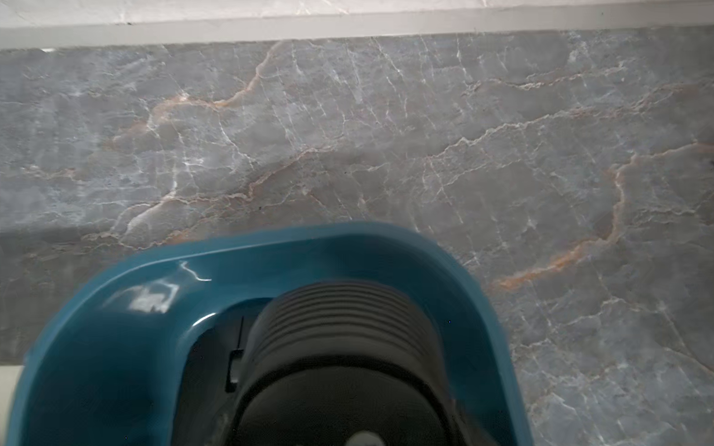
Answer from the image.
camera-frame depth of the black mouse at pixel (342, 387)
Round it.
In this image, the depth of the black mouse at pixel (342, 387) is roughly 6 centimeters.
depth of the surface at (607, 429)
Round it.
In this image, the depth of the surface at (607, 429) is roughly 15 centimeters.
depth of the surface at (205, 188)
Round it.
In this image, the depth of the surface at (205, 188) is roughly 18 centimeters.
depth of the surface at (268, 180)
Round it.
In this image, the depth of the surface at (268, 180) is roughly 19 centimeters.
